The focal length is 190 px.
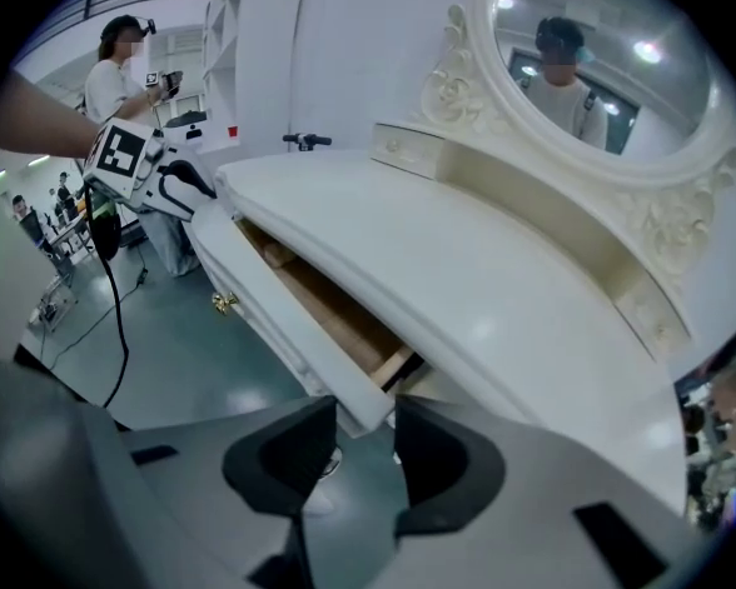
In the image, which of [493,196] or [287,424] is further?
[493,196]

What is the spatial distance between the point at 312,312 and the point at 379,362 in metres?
0.112

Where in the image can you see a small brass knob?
[224, 303]

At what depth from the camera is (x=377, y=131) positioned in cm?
32.2

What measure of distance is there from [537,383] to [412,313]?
0.262 feet

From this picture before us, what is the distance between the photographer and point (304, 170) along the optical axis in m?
0.254

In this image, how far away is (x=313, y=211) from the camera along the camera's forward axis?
155 mm

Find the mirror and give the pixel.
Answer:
(603,68)

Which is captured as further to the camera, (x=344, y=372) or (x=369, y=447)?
(x=369, y=447)

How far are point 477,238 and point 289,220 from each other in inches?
6.91

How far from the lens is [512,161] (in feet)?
0.668

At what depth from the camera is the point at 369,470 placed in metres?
0.543

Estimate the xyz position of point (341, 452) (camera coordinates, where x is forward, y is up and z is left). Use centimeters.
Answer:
(57.7, -59.3, 10.2)

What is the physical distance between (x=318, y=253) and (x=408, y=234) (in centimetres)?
7.6

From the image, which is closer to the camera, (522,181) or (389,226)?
(389,226)

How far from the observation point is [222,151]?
1.836ft

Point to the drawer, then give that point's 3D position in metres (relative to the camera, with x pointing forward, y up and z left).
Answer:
(329, 308), at (0.257, -0.019, 0.053)

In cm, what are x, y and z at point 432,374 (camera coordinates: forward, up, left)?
(12.8, -5.9, -4.8)

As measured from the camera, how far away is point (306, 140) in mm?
559

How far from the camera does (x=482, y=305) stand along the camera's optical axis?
4.17 inches
